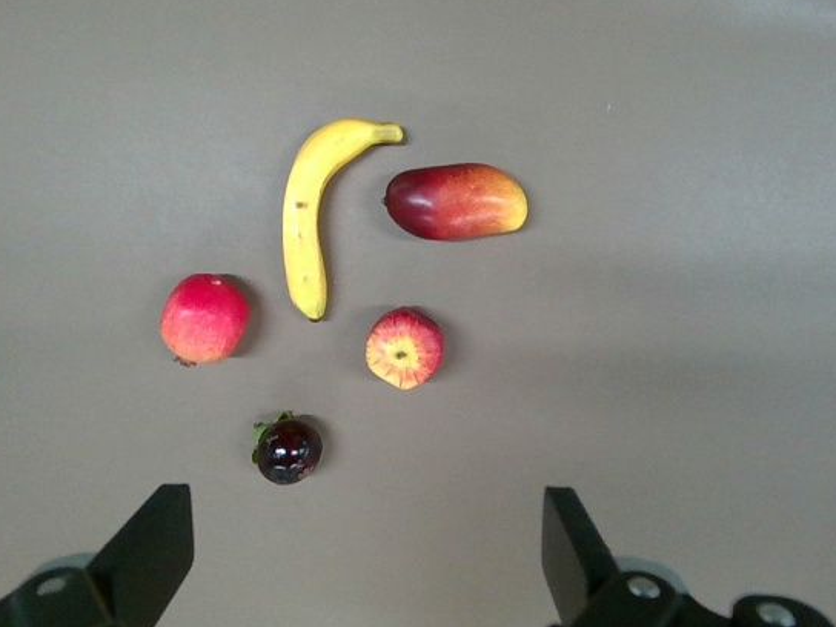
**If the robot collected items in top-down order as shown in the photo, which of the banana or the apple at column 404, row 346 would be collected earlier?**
the banana

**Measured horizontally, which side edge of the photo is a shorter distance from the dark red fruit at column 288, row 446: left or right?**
left

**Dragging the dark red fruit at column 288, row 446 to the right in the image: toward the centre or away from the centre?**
toward the centre

